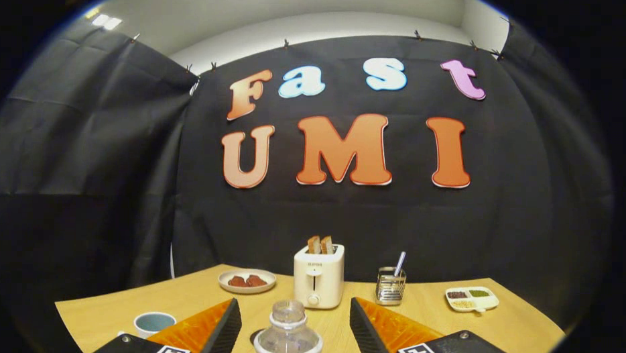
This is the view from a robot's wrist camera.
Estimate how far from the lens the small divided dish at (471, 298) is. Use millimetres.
From the lens, the small divided dish at (471, 298) is about 373 mm away.

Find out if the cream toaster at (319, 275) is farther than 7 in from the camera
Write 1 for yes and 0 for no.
1

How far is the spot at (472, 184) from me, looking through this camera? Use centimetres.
Along the camera's viewing axis, the spot at (472, 184) is 61.0 cm out.

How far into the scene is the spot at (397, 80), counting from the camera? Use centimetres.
The distance from the camera to the spot at (397, 80) is 78.8 cm.

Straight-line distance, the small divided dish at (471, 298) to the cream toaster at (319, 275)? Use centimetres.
The distance from the small divided dish at (471, 298) to the cream toaster at (319, 275) is 42.9 cm.

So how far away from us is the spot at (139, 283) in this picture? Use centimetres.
The distance from the camera to the spot at (139, 283) is 66.8 cm.

